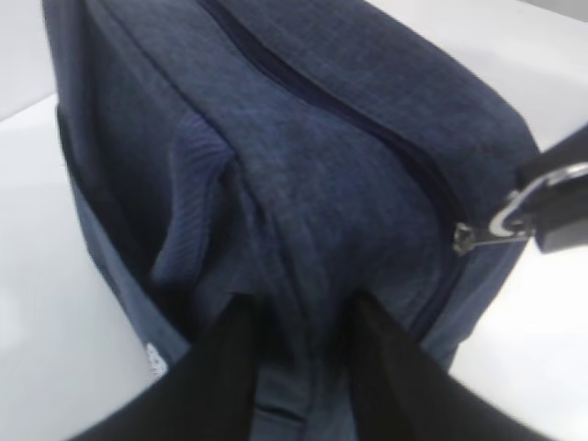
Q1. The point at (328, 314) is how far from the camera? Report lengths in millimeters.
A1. 109

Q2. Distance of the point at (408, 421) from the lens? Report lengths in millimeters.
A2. 65

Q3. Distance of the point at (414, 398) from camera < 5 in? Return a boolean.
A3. true

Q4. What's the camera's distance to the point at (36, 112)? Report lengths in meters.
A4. 0.392

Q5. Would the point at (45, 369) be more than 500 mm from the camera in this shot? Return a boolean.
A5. false

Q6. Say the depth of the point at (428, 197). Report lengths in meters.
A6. 0.129

